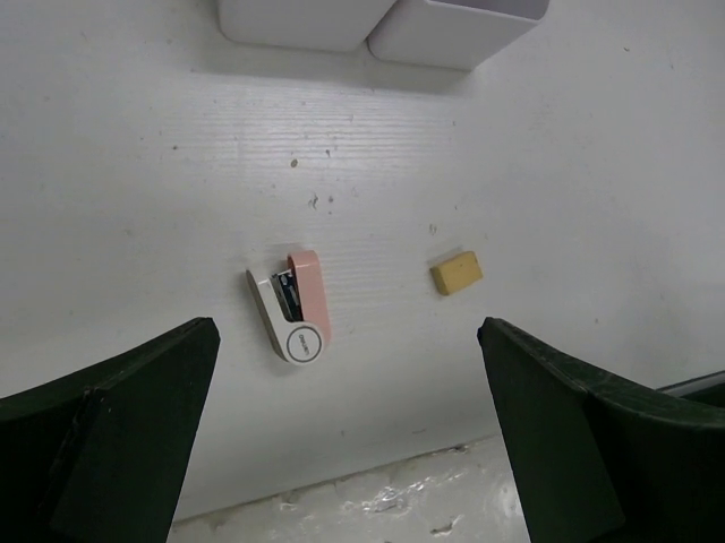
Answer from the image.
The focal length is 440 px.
| the spot at (138, 37) depth (cm) | 25 |
| nearer to lens (the spot at (117, 488) / the spot at (539, 252)) | spot at (117, 488) |
| the spot at (279, 155) distance from viewpoint (cm) | 28 |
| distance camera to the spot at (124, 110) (cm) | 24 |
| sensor-to-spot at (356, 131) distance (cm) | 30 |
| the spot at (264, 391) camera range (cm) | 27 |
